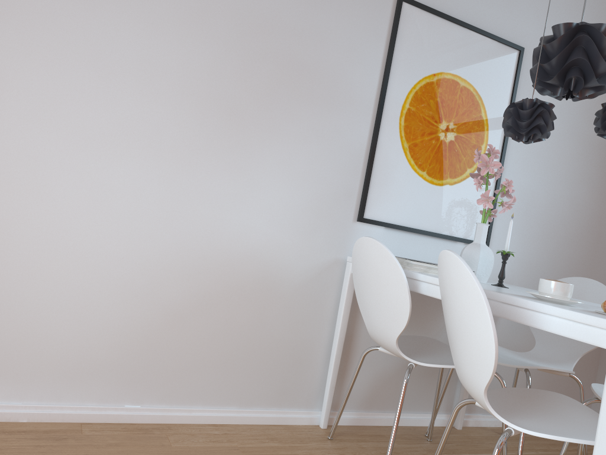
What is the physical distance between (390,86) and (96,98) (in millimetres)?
1282

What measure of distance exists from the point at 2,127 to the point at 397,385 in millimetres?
2028

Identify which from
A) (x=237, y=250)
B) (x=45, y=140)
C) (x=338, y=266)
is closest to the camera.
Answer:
(x=45, y=140)

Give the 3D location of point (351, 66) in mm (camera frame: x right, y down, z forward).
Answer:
(284, -688, 2329)

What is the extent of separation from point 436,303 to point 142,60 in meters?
1.76

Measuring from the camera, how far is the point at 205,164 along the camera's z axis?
6.86ft

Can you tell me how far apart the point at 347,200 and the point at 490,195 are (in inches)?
33.3

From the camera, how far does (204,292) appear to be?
6.96 feet

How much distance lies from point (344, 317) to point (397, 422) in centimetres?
56

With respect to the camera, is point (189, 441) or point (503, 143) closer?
point (189, 441)

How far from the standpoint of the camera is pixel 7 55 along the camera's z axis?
1.79 metres

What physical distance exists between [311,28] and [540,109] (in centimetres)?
99

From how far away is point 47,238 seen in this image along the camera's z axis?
187cm

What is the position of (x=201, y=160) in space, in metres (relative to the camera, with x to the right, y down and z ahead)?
(-0.34, -0.24, 2.08)

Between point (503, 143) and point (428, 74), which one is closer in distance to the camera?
point (428, 74)

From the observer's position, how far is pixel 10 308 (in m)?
1.84

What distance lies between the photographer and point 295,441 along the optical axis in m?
2.13

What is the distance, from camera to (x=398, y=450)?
7.33 feet

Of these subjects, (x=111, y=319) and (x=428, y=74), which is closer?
(x=111, y=319)

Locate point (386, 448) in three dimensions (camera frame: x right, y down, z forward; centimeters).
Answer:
(42, 96, 224)

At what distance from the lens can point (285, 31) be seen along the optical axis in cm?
219

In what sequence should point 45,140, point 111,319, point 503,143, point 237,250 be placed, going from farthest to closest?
point 503,143
point 237,250
point 111,319
point 45,140

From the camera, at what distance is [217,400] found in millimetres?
2175
